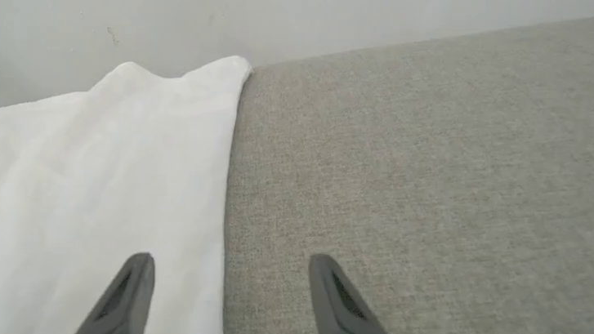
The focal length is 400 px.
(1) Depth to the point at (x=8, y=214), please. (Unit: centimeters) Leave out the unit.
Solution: 17.7
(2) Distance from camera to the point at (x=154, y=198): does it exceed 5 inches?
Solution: Yes.
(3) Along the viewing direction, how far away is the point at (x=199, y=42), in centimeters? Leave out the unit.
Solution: 46.7
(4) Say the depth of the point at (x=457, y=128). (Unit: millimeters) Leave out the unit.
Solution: 229
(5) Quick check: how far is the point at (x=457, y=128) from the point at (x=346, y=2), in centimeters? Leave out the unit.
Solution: 28.2
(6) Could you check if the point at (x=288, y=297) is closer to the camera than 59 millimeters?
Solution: No.
